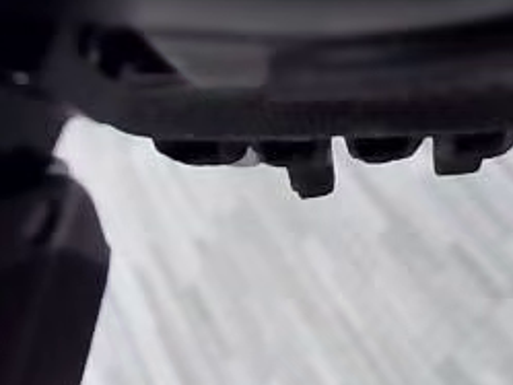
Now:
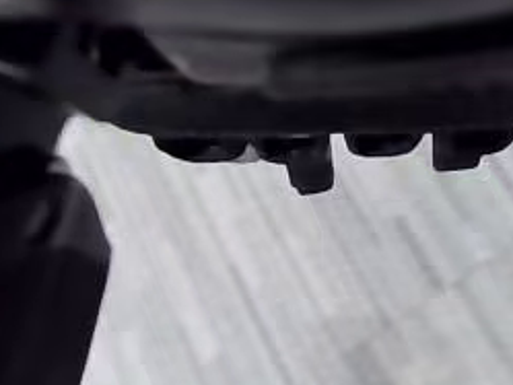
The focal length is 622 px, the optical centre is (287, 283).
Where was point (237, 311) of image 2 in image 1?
[350, 347]
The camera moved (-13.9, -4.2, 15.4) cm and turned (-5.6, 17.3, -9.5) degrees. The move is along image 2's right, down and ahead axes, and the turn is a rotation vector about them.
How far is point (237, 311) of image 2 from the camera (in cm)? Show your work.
Same point in image 1: (350, 347)
Lens distortion: small
Corrected for the turn = (350, 347) rotated by (5.6, -17.3, 9.5) degrees = (155, 280)
Shift in x = 155 − 237 = -82 px
Pixels from centre = 155 − 287 = -132 px
Depth = (focal length × move right − pixels from centre × move ahead) ÷ shift = (622 × (-13.9) − (-132) × 15.4) ÷ (-82) = (-8645.8 − (-2032.8)) ÷ (-82) = -6613 ÷ (-82) = 80.6 cm
